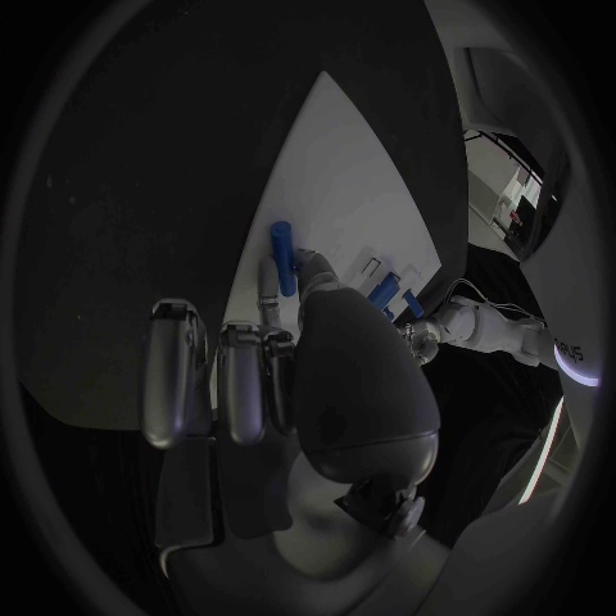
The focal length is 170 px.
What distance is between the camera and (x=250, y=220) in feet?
0.33

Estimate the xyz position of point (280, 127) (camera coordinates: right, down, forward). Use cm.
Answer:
(-1.2, -7.6, 7.3)

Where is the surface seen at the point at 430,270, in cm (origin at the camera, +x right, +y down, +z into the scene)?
(24.9, -5.8, 28.1)

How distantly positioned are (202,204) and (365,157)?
4.23 inches

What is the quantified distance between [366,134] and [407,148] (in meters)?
0.05

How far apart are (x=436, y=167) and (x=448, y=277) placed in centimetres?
41.8

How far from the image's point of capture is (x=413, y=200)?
0.14 metres

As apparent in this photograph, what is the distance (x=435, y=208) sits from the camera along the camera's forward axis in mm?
166

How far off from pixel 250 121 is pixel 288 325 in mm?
157

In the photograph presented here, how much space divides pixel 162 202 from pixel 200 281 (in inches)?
2.10

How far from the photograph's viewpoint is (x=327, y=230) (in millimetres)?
128

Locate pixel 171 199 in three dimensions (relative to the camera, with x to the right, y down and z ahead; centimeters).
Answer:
(-7.2, -4.8, 7.2)

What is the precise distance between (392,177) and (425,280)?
0.853 ft

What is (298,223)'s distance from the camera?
11.5 cm

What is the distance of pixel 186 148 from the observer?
6.1 centimetres

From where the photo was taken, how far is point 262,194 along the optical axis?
9.4 centimetres

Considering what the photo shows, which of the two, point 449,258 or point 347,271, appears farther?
point 449,258

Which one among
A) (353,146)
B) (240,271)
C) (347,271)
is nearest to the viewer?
(353,146)

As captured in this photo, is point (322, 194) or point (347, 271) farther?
point (347, 271)

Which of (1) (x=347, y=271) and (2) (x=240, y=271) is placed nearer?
(2) (x=240, y=271)

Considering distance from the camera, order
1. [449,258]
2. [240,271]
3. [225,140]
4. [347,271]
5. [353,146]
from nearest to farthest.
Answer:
[225,140], [353,146], [240,271], [347,271], [449,258]

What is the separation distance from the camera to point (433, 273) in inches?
12.03

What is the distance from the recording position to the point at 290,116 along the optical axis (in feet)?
0.23
